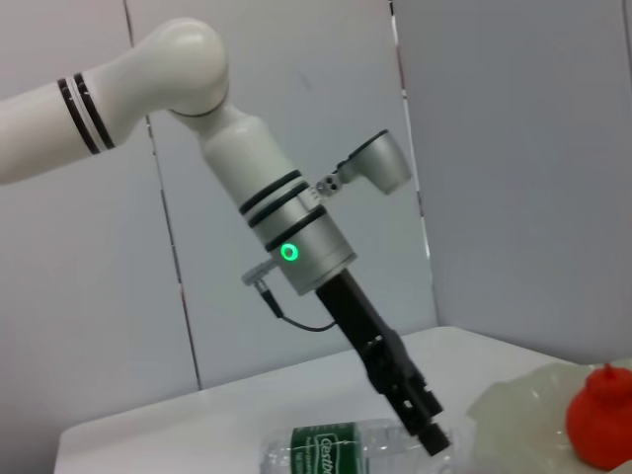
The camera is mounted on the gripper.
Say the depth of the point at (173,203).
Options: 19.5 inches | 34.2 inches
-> 34.2 inches
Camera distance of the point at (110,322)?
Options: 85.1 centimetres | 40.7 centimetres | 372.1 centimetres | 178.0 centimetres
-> 85.1 centimetres
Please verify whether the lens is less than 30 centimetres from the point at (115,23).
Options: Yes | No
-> No
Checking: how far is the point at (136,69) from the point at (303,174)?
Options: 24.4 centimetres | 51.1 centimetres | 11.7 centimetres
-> 51.1 centimetres
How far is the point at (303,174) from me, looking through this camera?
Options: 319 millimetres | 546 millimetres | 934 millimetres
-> 934 millimetres
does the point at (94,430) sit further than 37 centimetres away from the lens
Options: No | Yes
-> Yes
